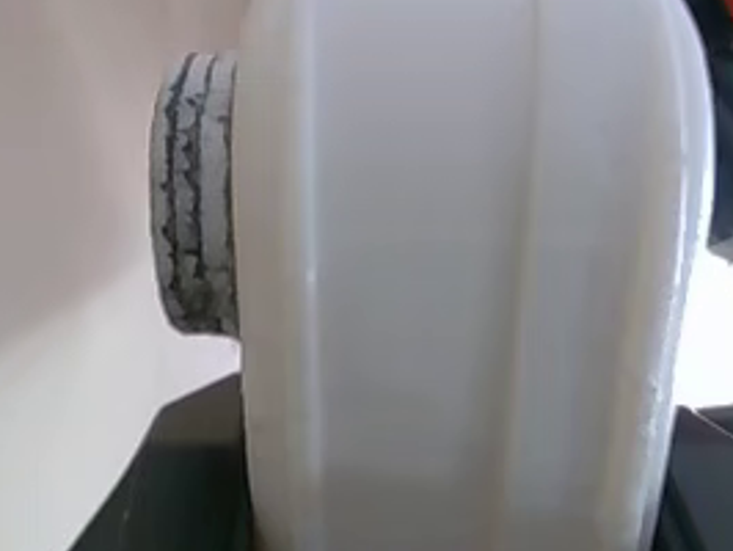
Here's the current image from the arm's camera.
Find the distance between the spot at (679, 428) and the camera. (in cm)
7.5

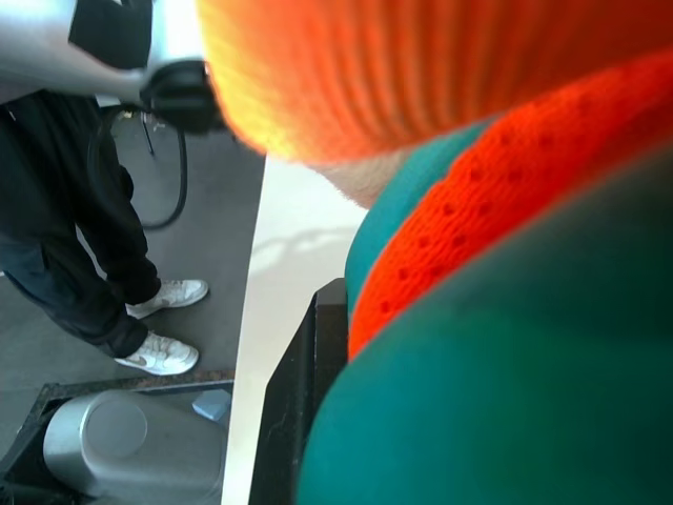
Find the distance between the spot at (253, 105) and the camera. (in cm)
7.9

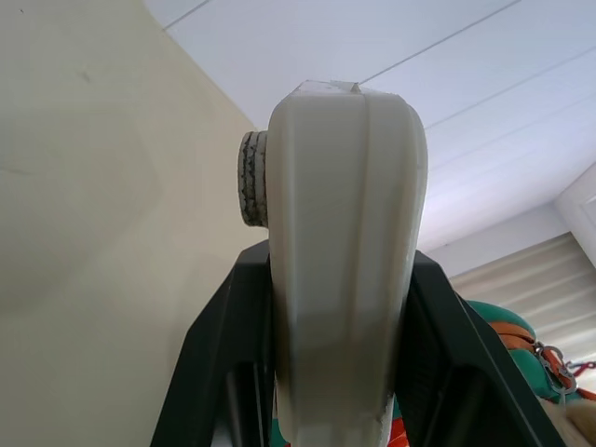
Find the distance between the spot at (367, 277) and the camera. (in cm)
6.2

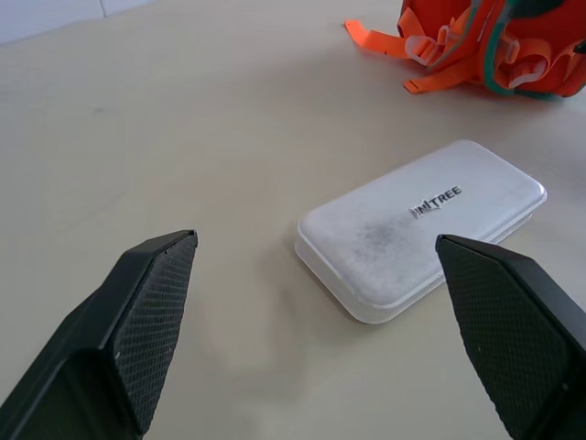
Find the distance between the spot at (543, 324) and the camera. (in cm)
6.2

